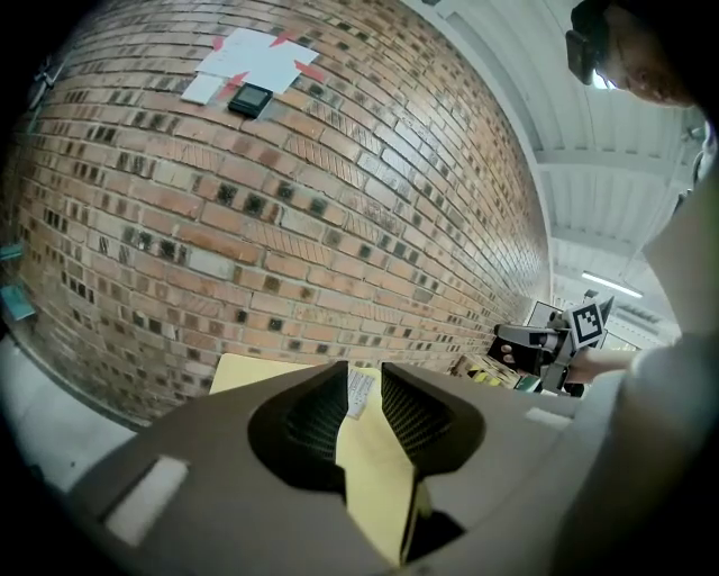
Give me the range from the camera to the surface at (375,394). Tell me briefly.
The depth is 0.545 m.
What is the depth value of the surface at (446,341)? Tell me briefly.
The surface at (446,341) sits about 0.912 m away.
Estimate the distance from the camera to the surface at (452,367). Tell me briefly.
1.087 m from the camera.
